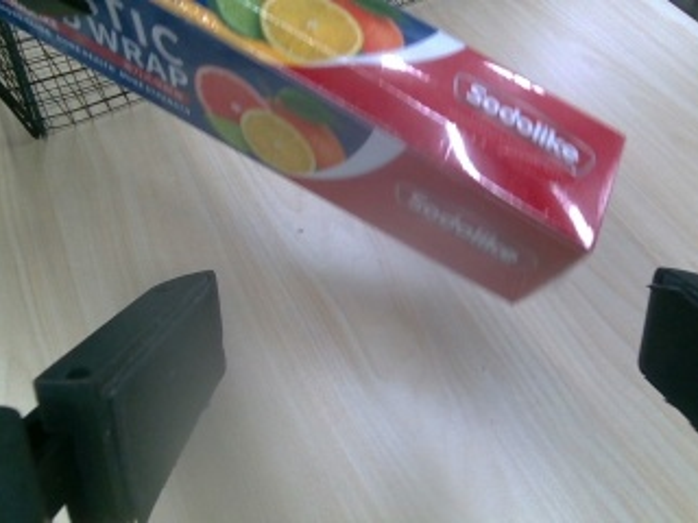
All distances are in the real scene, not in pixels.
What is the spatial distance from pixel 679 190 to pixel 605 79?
103 millimetres

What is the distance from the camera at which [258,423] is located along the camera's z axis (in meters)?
0.232

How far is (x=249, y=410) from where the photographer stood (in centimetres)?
23.5

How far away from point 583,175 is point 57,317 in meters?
0.266

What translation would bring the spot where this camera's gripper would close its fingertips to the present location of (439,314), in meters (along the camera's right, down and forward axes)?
(0.030, 0.022, 0.140)

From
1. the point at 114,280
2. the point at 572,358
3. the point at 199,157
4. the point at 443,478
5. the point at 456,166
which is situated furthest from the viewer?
the point at 199,157

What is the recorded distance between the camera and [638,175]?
0.286 m

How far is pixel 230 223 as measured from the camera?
28.8 centimetres

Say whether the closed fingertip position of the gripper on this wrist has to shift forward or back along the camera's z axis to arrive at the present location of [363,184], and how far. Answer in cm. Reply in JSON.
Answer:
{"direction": "forward", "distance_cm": 5.1}

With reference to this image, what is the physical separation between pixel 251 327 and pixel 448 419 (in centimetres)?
11.1

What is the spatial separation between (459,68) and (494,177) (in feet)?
0.129

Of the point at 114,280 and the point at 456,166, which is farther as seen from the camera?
the point at 114,280

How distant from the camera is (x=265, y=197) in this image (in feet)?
0.972

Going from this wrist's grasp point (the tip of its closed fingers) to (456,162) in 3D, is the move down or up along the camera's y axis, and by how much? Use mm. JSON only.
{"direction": "up", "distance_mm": 35}

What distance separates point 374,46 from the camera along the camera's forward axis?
0.148 m

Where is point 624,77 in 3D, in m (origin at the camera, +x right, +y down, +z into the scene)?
(0.200, -0.134, 0.326)

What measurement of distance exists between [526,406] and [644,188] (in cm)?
16.2

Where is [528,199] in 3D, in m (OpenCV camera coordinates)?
(0.052, -0.018, 0.133)

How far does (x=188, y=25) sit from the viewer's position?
148mm

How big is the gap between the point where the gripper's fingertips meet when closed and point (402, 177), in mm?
51

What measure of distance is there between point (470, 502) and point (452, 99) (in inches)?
6.79

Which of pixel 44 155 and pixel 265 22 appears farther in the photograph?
pixel 44 155

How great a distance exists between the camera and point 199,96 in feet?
0.562

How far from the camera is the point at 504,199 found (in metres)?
0.134

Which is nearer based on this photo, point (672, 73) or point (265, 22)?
point (265, 22)

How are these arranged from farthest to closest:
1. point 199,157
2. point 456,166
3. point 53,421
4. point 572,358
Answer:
point 199,157 > point 572,358 > point 456,166 > point 53,421

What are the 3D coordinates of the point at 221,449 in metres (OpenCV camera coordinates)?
(-0.059, 0.088, 0.227)
